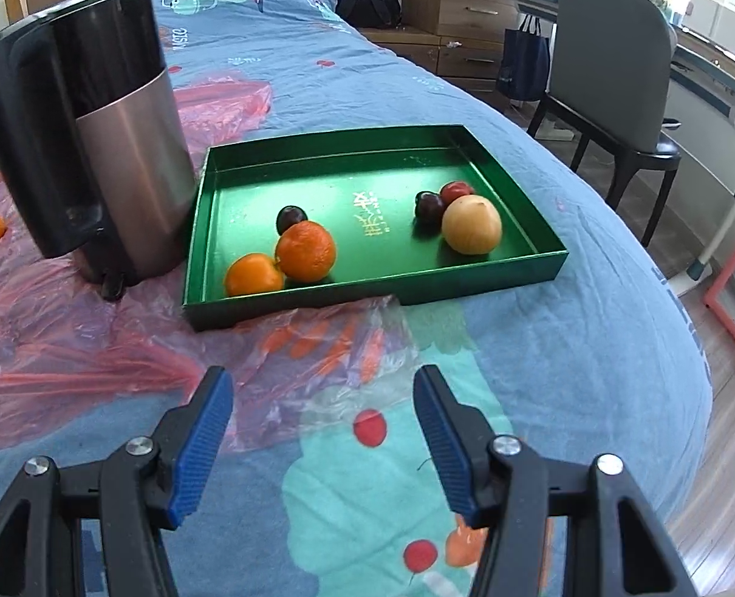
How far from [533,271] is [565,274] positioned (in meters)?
0.040

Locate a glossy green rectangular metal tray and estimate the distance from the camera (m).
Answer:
(492, 273), 0.275 m

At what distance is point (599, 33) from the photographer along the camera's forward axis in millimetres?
677

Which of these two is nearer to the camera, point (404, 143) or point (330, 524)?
point (330, 524)

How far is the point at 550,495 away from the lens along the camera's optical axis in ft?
0.225

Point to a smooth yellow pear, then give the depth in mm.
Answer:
(472, 225), 289 mm

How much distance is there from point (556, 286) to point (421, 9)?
5.703 feet

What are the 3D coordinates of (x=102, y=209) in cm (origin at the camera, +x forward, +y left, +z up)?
(21.2, 18.7, 6.2)

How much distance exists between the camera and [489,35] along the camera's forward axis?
142.3 cm

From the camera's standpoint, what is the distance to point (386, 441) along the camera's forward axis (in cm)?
20.8

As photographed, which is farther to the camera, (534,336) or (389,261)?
(389,261)

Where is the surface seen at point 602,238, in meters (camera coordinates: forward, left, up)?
(0.327, -0.245, 0.057)

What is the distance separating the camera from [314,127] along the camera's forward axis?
0.444 metres

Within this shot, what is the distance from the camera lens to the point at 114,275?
253 mm

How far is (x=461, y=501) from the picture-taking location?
73mm

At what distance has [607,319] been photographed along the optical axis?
26.2 centimetres

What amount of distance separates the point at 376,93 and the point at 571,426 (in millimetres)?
550

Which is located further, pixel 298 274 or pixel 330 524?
pixel 298 274

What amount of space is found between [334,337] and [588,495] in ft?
0.625
